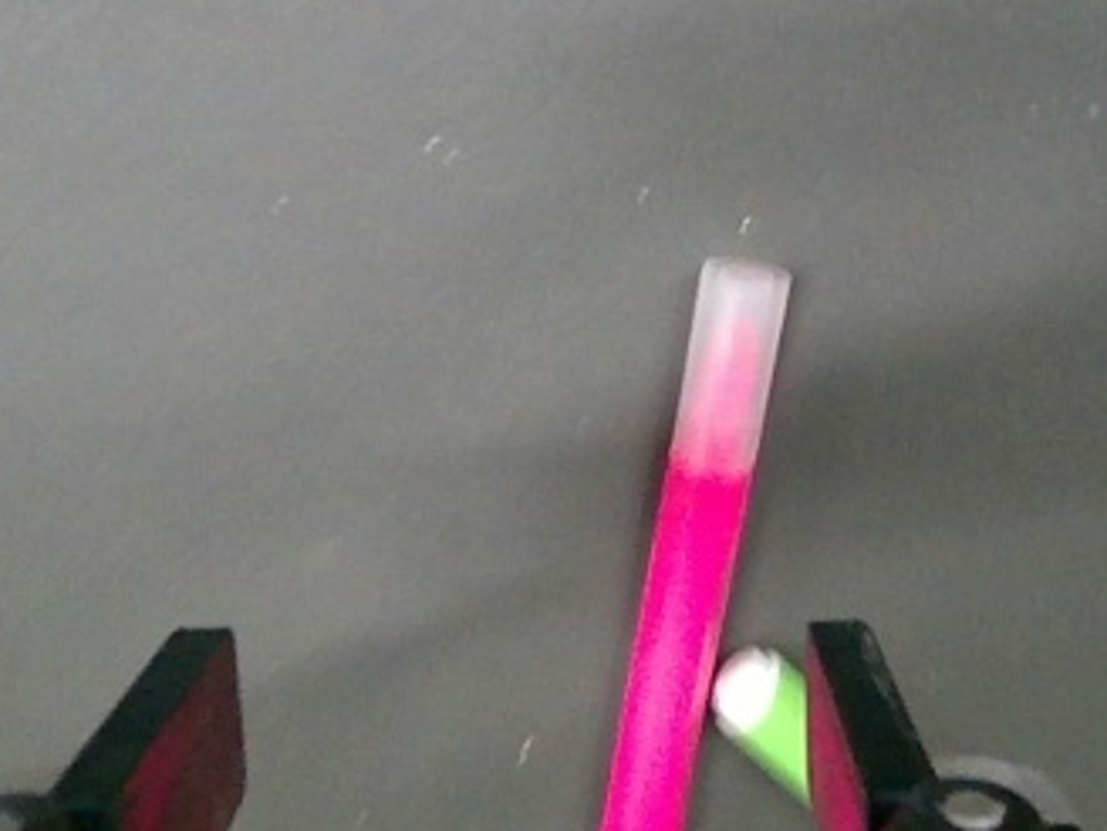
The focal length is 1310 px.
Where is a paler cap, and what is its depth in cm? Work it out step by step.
Pixel: (734, 363)
Edge pixels: (710, 472), (748, 262)
Span in pixels = sqrt((748 - 710)**2 + (472 - 262)**2) = 213 px
Real span ~ 3.8 cm
Depth = focal length * real span / span in pixels = 1310 * 3.8 / 213 = 23.4 cm
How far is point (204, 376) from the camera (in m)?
0.239
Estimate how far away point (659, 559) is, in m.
0.243
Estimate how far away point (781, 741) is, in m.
0.250
